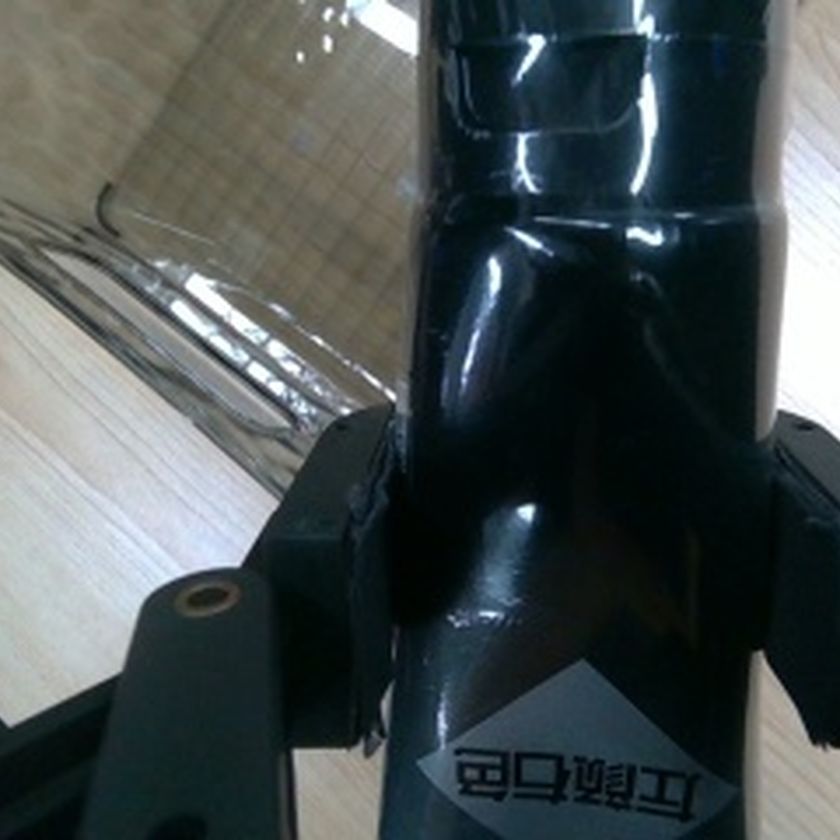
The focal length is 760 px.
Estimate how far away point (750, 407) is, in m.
0.08
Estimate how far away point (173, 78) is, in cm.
24.2
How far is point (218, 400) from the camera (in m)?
0.24
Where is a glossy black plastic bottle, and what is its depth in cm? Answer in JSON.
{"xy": [579, 586], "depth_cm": 7.6}
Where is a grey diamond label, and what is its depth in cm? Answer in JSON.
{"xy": [568, 771], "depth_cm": 7.8}
